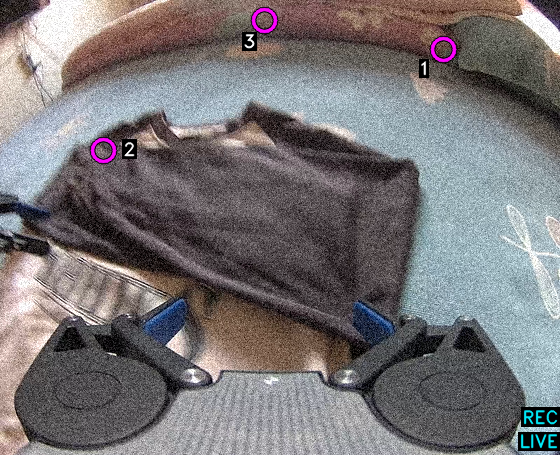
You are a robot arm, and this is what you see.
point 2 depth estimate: 0.30m
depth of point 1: 0.40m
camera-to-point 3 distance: 0.52m
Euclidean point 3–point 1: 0.48m
